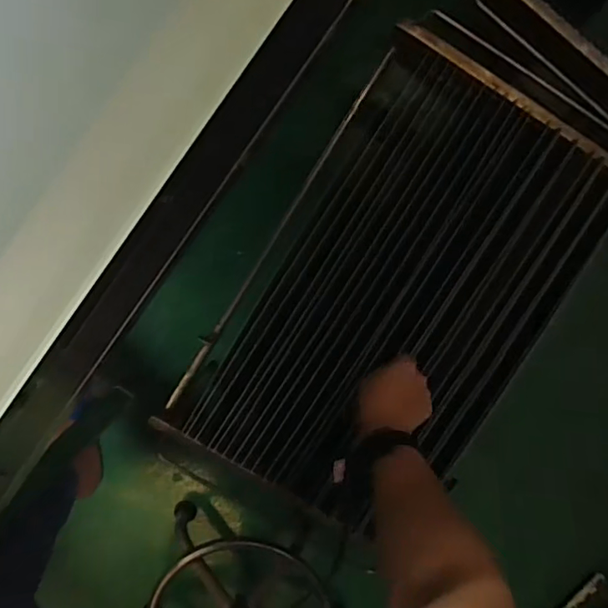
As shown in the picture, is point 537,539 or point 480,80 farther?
point 537,539

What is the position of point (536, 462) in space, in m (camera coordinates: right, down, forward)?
(0.501, 0.341, 1.147)

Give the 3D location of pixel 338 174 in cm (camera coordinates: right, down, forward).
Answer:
(4.4, -16.6, 67.2)

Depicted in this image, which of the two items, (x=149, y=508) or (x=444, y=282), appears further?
(x=149, y=508)

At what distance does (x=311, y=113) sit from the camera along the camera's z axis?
3.029 ft

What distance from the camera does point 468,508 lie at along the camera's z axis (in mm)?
1172

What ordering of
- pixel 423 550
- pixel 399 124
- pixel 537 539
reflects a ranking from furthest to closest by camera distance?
pixel 537 539 → pixel 399 124 → pixel 423 550

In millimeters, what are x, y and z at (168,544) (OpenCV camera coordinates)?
(-255, 452, 984)

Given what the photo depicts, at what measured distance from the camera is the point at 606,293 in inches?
43.23

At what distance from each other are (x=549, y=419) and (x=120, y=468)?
34.60 inches

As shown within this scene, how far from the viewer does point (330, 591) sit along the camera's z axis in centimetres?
91.2

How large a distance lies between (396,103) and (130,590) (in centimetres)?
94.0

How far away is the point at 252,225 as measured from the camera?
0.96 metres

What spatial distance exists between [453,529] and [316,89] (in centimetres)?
74.4

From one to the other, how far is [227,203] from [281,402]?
41.3 centimetres

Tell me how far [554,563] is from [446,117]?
1006 millimetres

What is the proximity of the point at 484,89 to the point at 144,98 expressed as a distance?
1.949ft

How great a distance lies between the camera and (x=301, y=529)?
3.023ft

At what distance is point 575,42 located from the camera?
67.1 centimetres

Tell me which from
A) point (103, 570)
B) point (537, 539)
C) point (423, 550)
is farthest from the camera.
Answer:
point (537, 539)

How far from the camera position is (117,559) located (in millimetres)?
962

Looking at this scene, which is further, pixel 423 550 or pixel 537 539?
pixel 537 539

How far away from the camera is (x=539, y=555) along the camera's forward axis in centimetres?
115.9
